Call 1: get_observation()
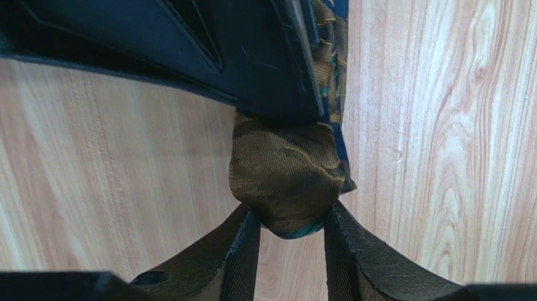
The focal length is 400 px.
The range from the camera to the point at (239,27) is 9.4 cm.
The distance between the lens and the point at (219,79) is 10.8 cm.
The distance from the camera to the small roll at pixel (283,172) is 12.1 cm.
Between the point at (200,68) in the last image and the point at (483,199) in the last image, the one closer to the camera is the point at (200,68) in the last image.
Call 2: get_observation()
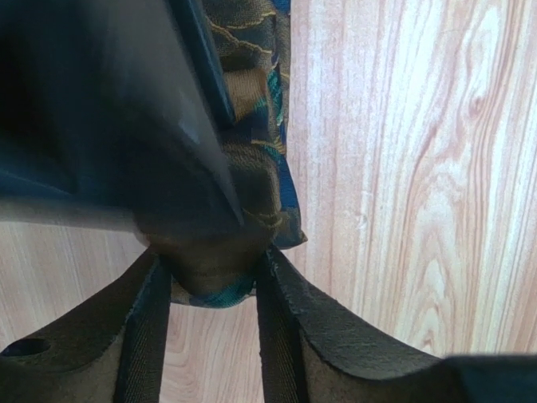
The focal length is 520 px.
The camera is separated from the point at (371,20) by 14.2 cm.
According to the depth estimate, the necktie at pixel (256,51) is 12.0 cm from the camera.
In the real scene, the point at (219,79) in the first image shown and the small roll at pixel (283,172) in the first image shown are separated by 3.4 cm, point to point.
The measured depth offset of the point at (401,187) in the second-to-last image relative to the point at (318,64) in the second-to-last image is 5.3 cm.
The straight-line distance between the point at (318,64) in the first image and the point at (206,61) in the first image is 3.9 cm.
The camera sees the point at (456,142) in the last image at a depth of 16.3 cm.
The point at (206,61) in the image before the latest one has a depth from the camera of 10.2 cm.
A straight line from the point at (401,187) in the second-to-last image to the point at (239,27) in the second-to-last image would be 11.7 cm long.
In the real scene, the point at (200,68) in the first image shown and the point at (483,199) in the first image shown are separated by 14.9 cm, point to point.
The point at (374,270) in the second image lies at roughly 17.9 cm from the camera.
